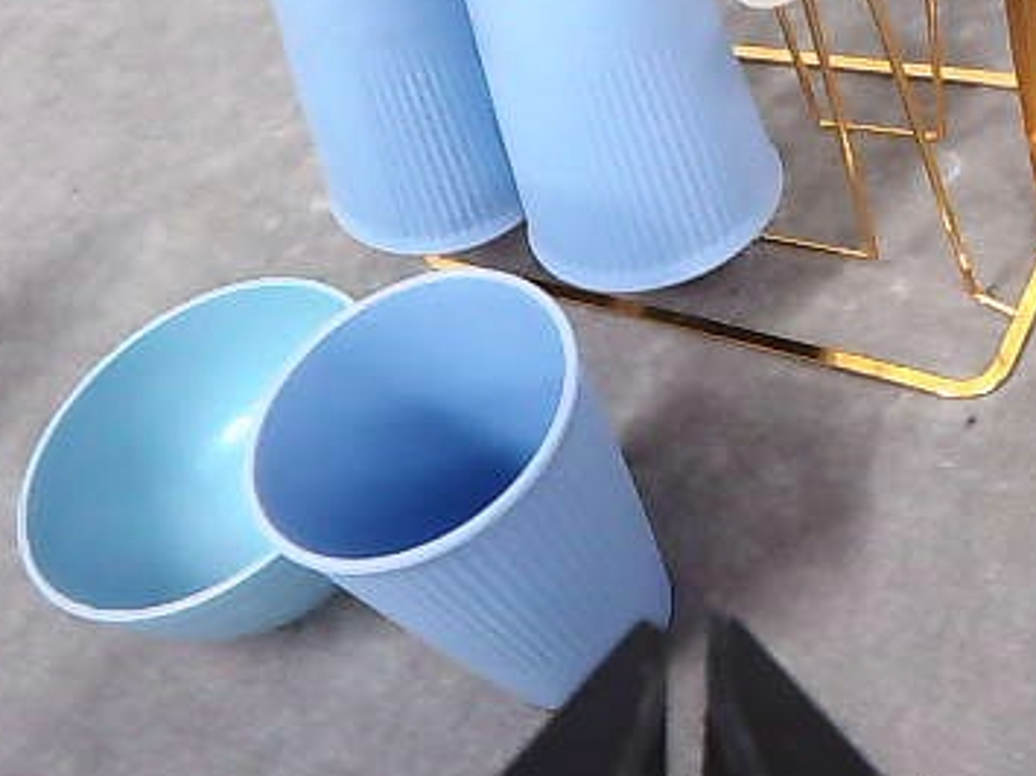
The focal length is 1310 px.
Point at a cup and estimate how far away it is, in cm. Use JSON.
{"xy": [640, 150], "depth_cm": 36.2}
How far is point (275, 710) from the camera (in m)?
0.39
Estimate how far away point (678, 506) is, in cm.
39.0
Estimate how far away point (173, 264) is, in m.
0.54
